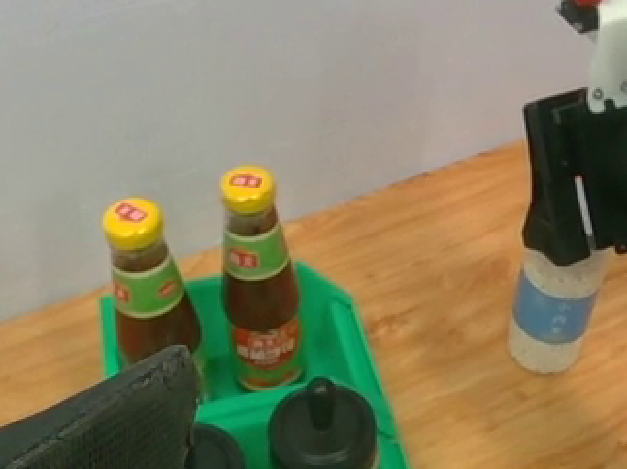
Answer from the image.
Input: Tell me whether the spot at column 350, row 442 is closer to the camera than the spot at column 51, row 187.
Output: yes
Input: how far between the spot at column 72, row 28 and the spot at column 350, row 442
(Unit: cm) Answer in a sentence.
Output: The Euclidean distance from the spot at column 72, row 28 to the spot at column 350, row 442 measures 32.2 cm.
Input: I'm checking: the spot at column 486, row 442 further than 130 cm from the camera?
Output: no
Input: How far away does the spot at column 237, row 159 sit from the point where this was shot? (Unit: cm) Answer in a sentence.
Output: Measured from the camera, the spot at column 237, row 159 is 70.1 cm away.
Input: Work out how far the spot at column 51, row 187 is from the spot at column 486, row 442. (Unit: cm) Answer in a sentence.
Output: As the crow flies, the spot at column 51, row 187 to the spot at column 486, row 442 is 36.5 cm.
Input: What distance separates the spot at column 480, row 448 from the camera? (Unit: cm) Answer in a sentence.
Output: The camera depth at the spot at column 480, row 448 is 59.2 cm.
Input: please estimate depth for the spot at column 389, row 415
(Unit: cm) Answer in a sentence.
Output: The z-distance from the camera to the spot at column 389, row 415 is 57.1 cm.
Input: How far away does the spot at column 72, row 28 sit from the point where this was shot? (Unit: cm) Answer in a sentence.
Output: The depth of the spot at column 72, row 28 is 57.3 cm.
